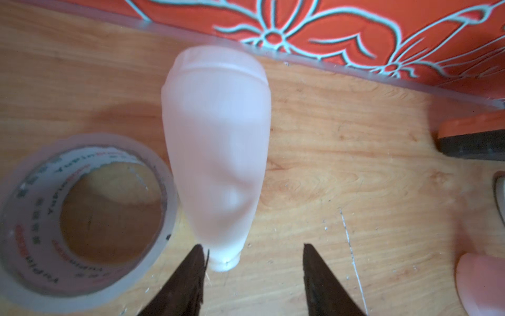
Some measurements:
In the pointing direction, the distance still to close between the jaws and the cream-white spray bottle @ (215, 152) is 3.5 cm.
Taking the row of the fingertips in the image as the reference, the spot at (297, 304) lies below it.
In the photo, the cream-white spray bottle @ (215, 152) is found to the left of the gripper.
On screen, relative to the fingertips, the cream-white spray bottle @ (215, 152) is higher.
